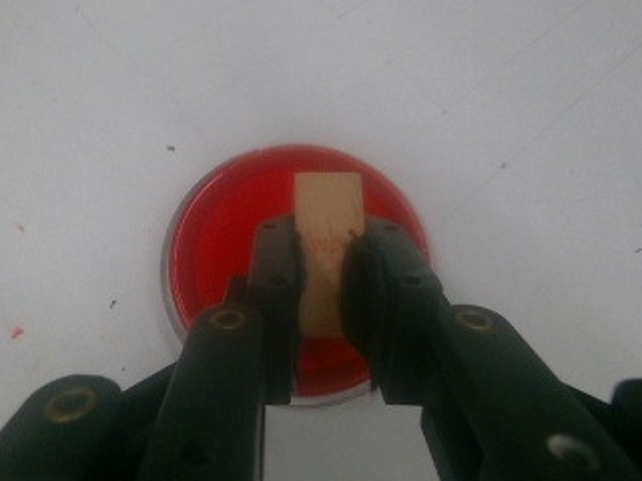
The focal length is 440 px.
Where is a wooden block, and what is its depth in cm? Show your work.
Pixel: (328, 193)
Edges: (330, 173), (330, 335)
Apparent size = 335 − 173 = 162 px
True size ≈ 3.6 cm
Depth = focal length × true size ÷ apparent size = 440 × 3.6 ÷ 162 = 9.8 cm
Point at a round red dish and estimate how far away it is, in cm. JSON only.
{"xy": [241, 195], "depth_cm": 13.4}
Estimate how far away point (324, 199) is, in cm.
9.8
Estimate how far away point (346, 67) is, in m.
0.170
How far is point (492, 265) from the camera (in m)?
0.144
